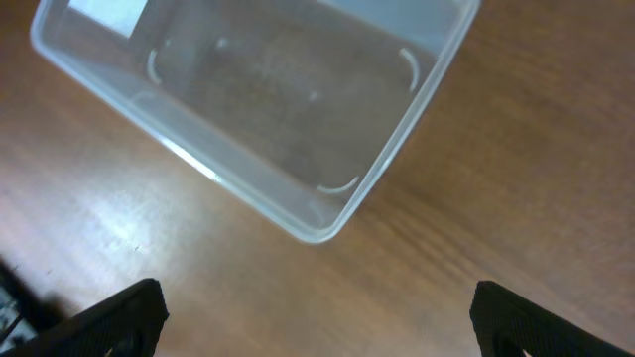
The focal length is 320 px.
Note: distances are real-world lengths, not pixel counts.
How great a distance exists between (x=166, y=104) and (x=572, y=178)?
15.40 inches

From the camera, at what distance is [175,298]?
1.134ft

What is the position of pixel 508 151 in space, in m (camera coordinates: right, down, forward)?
(0.159, -0.022, 0.262)

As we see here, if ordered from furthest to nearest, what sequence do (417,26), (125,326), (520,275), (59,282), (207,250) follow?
(59,282) → (207,250) → (417,26) → (520,275) → (125,326)

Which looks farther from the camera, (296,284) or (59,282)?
(59,282)

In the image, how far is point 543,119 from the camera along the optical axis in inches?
10.08

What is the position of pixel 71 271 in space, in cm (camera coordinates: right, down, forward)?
(-29.5, 11.4, 38.8)

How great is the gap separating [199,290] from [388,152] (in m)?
0.256

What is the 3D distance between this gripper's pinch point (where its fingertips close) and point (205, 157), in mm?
166

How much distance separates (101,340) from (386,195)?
9.67 inches

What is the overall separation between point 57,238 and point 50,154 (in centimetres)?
10.7

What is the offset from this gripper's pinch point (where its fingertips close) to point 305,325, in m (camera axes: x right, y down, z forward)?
(-0.009, 0.106, 0.210)

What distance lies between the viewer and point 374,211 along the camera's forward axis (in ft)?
0.951

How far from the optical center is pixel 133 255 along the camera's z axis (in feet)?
1.191

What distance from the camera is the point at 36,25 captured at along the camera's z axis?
271 mm

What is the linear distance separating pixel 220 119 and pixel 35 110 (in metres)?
0.277

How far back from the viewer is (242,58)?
1.088 ft

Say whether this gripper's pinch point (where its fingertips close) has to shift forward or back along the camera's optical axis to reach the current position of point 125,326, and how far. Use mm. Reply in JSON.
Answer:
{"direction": "back", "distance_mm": 18}

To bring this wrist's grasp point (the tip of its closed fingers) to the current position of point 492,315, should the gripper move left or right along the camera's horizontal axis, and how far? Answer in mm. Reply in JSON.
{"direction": "right", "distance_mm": 47}

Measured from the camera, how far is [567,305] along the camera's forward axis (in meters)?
0.247

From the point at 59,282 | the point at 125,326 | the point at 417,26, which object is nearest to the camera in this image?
the point at 125,326

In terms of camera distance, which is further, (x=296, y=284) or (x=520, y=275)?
(x=296, y=284)

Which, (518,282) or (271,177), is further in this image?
(271,177)

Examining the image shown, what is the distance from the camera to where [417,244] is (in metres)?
0.279

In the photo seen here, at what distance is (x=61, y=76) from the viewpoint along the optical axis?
0.403m

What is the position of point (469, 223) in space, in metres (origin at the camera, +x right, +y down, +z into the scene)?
(0.130, 0.039, 0.268)

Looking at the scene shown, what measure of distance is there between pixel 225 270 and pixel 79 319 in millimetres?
273
